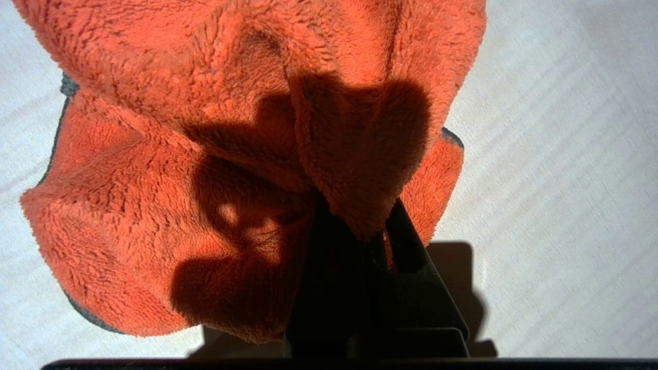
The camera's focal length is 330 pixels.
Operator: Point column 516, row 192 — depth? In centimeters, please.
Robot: Around 14.9 centimeters.
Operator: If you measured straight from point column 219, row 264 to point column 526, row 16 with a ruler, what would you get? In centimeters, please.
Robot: Around 16.5 centimeters.
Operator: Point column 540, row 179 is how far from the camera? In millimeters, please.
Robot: Around 149 millimeters.
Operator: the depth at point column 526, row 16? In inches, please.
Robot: Around 5.7 inches.
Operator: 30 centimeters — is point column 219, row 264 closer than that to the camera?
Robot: Yes.
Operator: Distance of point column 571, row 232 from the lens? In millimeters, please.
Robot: Around 151 millimeters.
